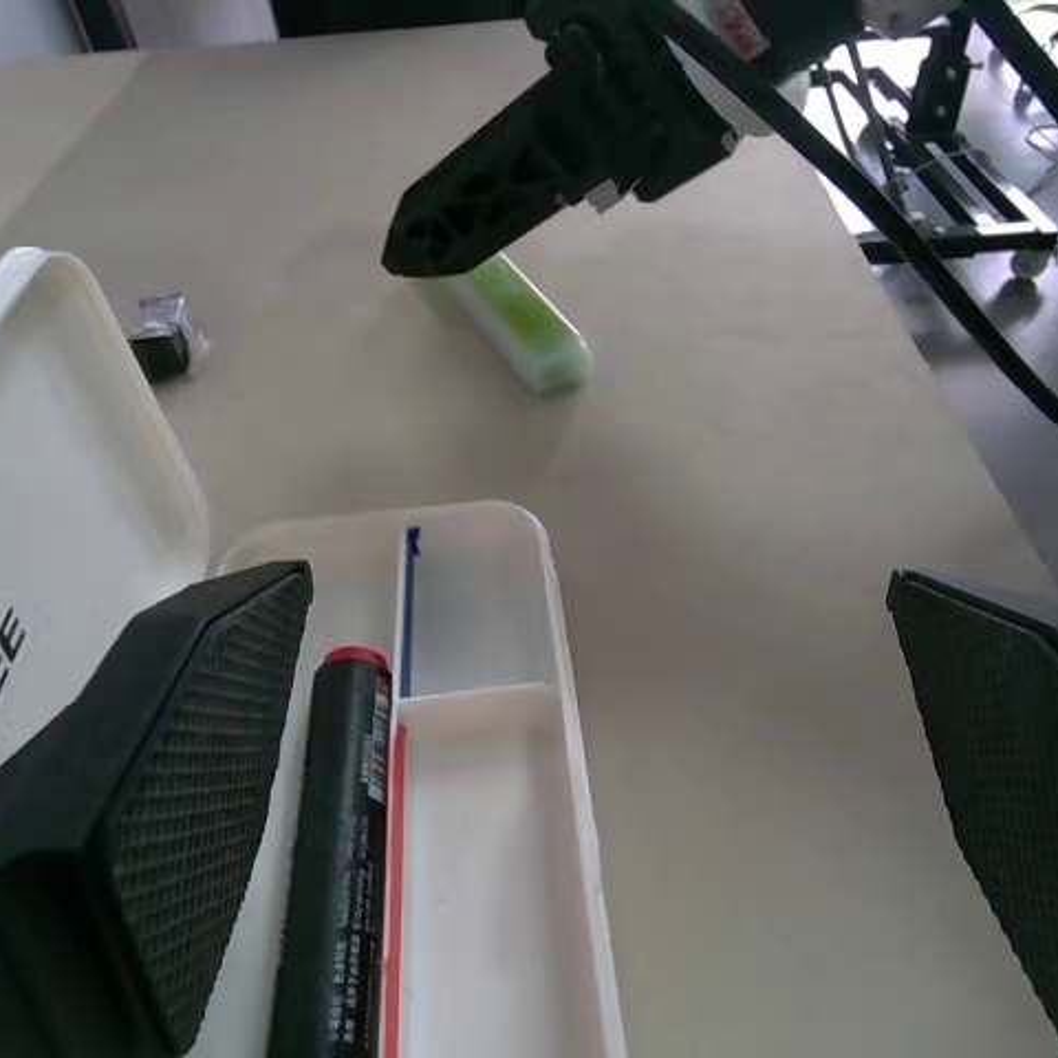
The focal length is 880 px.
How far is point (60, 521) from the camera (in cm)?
15.7
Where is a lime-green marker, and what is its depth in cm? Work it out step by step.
Location: (541, 347)
Edge pixels: (495, 344), (549, 302)
Size in the image = sqrt((549 - 495)^2 + (344 - 302)^2) = 68 px
Actual size ≈ 2.2 cm
Distance from the camera = focal length * actual size / size in the image = 880 * 2.2 / 68 = 28.5 cm
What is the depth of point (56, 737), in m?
0.063
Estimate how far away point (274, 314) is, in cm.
31.0
